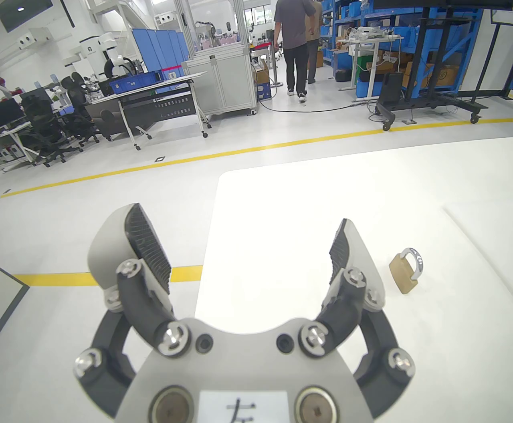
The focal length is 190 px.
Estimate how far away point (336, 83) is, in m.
3.595
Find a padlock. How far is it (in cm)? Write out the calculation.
Pixel: (405, 271)
Endpoints: (397, 254), (417, 283)
Apparent size = sqrt((417 - 397)^2 + (283 - 254)^2) = 35 px
True size: about 4.2 cm
Depth = focal length * true size / apparent size = 190 * 4.2 / 35 = 22.8 cm
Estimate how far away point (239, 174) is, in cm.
50.7
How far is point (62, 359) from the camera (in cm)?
91.7
